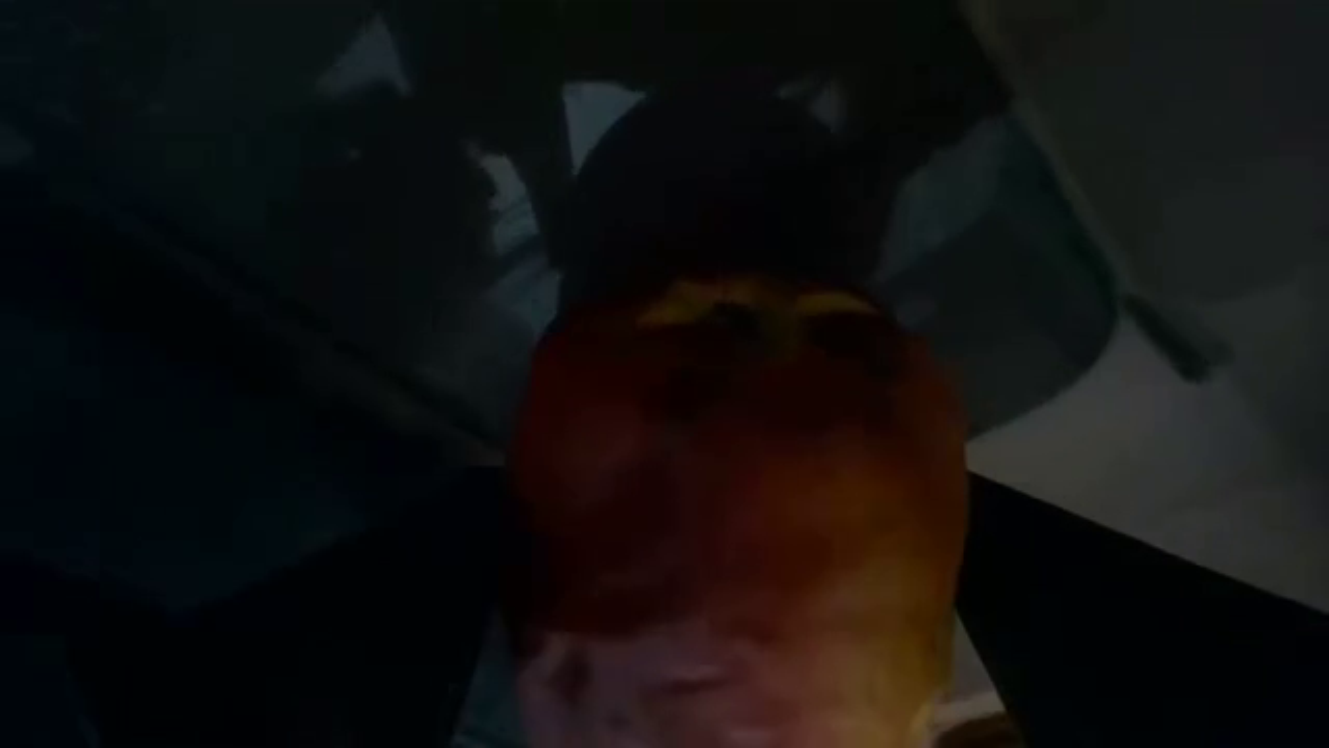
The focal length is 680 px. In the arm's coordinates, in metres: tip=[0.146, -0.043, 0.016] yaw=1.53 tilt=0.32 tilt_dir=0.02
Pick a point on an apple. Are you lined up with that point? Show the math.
Apple: at (738, 518)
Going straight down, the gripper lands at: (715, 367)
Offset right in the picture ≈ -0.003 m
Offset up in the picture ≈ 0.025 m, ignoring height (the point only appears below the landing spot because of the viewpoint)
Picture right, in the arm's axes = (cos(yaw), sin(yaw)) = (cos(1.53), sin(1.53)) = (0.041, 0.999)
Picture up, in the arm's axes = (-sin(yaw), cos(yaw)) = (-0.999, 0.041)
Move = offset right · picture right + offset up · picture up = -0.003 · (0.041, 0.999) + 0.025 · (-0.999, 0.041) = (-0.025, -0.002) m
Goal = tip + move = (0.146, -0.043) + (-0.025, -0.002) = (0.121, -0.045) m
Length of the move = √((-0.025)² + (-0.002)²) = 0.025 m
Lined up (within 0.02 m)? 0.025 ≥ 0.02, so no
